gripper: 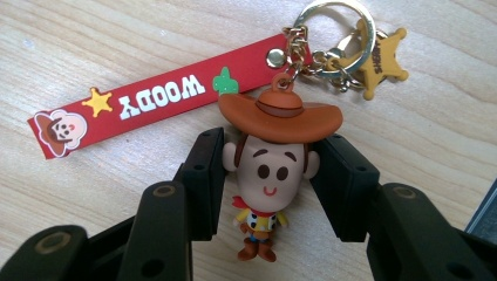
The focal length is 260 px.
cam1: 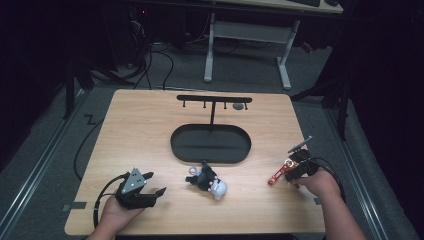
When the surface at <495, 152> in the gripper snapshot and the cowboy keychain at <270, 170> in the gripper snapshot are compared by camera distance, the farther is the surface at <495, 152> in the gripper snapshot.
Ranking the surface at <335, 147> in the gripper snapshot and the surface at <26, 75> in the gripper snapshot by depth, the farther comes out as the surface at <26, 75> in the gripper snapshot.
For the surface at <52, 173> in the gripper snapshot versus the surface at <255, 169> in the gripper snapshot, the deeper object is the surface at <52, 173> in the gripper snapshot.
